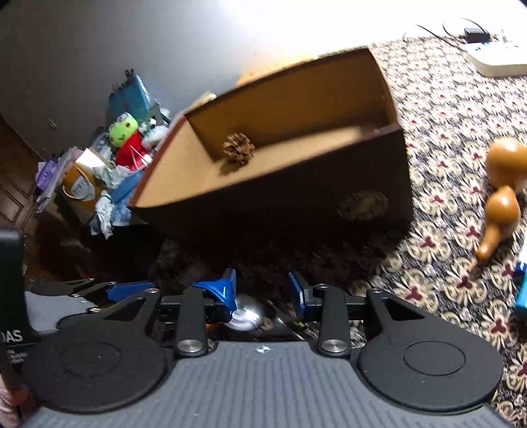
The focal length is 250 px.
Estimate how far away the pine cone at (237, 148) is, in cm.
39.8
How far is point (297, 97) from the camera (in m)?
0.323
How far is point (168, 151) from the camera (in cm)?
34.8
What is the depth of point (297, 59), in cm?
55.5
